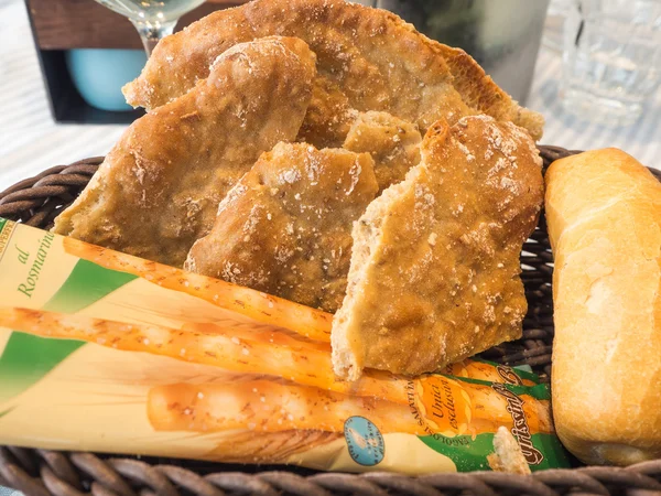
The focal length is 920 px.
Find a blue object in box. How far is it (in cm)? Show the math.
Pixel: (105, 75)
Edges: (69, 73), (138, 75)
Size in the image = sqrt((138 - 69)^2 + (75 - 73)^2) = 69 px
True size: about 4.8 cm
Depth = focal length * true size / size in the image = 920 * 4.8 / 69 = 64.0 cm
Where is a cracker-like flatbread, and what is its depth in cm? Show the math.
Pixel: (193, 152)
Edges: (91, 243), (307, 49)
Size in the image = sqrt((307 - 91)^2 + (243 - 49)^2) = 290 px
True size: about 12.2 cm
Depth = focal length * true size / size in the image = 920 * 12.2 / 290 = 38.7 cm
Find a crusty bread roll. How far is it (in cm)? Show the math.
Pixel: (606, 305)
Edges: (599, 151), (610, 462)
Size in the image = sqrt((610 - 599)^2 + (462 - 151)^2) = 311 px
True size: about 12.3 cm
Depth = focal length * true size / size in the image = 920 * 12.3 / 311 = 36.4 cm
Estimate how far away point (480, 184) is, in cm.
39.4
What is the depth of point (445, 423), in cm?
34.3
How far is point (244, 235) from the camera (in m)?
0.368
